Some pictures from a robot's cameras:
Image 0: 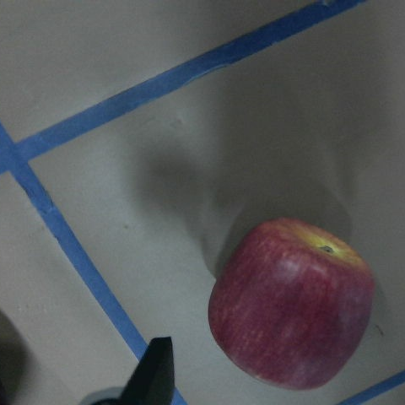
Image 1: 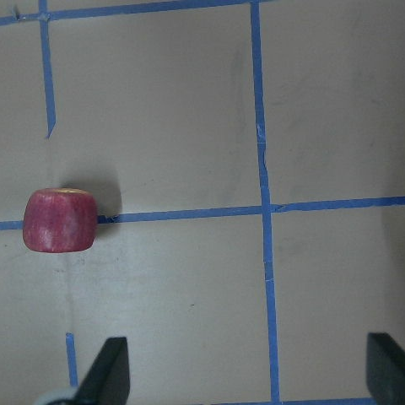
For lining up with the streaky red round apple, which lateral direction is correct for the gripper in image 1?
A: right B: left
B: left
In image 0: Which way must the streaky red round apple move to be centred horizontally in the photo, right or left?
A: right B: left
B: left
